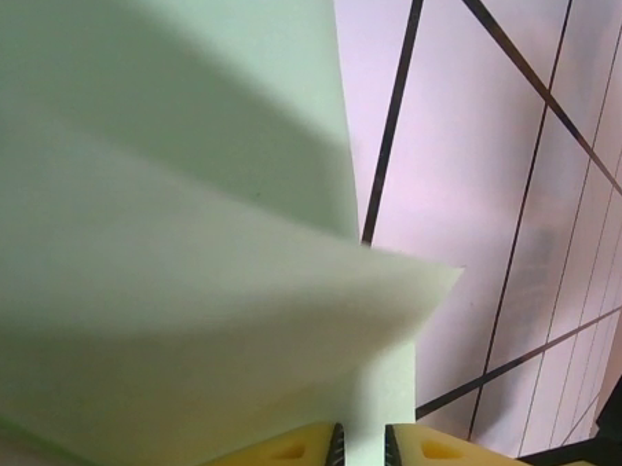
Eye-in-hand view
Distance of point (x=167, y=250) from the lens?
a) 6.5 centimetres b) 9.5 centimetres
a) 6.5 centimetres
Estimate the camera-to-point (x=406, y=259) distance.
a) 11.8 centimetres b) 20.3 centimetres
a) 11.8 centimetres
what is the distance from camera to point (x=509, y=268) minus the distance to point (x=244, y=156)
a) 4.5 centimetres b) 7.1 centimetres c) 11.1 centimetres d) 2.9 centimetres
c) 11.1 centimetres
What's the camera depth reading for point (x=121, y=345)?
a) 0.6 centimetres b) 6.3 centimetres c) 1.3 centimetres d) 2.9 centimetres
b) 6.3 centimetres
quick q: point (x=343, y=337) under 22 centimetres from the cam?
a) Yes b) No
a) Yes
